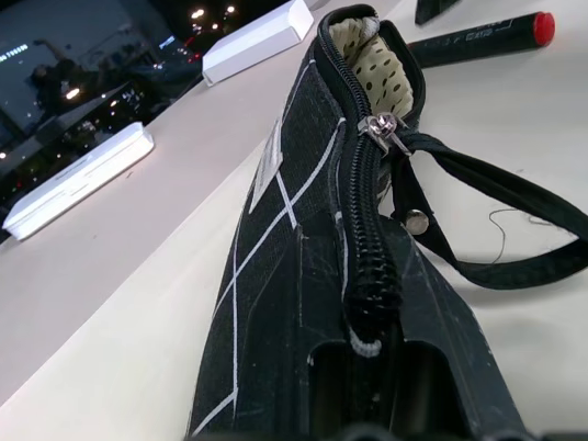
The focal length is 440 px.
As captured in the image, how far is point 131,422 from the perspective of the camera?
0.612 ft

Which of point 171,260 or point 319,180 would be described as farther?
point 171,260

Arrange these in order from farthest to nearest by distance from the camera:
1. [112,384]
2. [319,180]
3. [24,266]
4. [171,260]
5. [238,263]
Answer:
[24,266]
[171,260]
[112,384]
[238,263]
[319,180]

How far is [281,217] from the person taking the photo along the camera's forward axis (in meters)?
0.135

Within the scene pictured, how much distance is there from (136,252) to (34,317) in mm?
94

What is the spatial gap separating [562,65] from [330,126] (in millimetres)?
172

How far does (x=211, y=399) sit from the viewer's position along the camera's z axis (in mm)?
141

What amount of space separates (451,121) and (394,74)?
89mm

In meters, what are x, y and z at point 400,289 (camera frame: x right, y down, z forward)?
(0.017, 0.011, 0.068)

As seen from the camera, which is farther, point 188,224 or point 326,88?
point 188,224

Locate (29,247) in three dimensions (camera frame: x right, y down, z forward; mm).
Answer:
(-309, 31, 510)

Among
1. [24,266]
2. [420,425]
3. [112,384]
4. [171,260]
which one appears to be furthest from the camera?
[24,266]

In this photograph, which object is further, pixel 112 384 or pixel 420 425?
pixel 112 384

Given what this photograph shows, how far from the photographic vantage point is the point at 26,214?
53.7 cm

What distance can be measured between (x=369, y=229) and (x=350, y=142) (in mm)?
35

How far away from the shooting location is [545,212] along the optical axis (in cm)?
12.0

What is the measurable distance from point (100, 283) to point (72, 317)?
0.029 metres

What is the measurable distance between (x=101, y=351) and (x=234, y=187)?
0.139m

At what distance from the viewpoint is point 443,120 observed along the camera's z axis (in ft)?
0.775

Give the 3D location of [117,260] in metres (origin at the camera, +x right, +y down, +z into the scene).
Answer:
(-0.133, 0.030, 0.332)

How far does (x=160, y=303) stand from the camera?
249mm

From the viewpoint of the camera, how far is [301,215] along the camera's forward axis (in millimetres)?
118

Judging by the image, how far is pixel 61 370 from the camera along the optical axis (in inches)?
9.83
